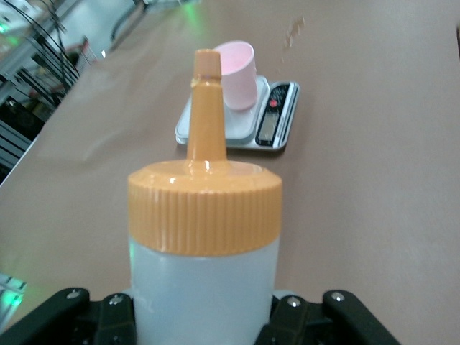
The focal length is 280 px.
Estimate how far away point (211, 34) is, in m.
0.698
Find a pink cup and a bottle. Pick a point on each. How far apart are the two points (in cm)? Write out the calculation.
Pink cup: pixel (238, 82), depth ≈ 40.6 cm
Bottle: pixel (205, 211), depth ≈ 7.3 cm
Gap in the image plane ≈ 14.5 cm
Depth gap = 40.6 − 7.3 = 33.3 cm
Straight-line distance = √(gap in the image plane² + depth gap²) = √(14.5² + 33.3²) = 36.3 cm
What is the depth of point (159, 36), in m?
0.780
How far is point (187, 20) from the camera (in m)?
0.777
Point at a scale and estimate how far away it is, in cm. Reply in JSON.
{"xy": [261, 127], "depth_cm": 45.2}
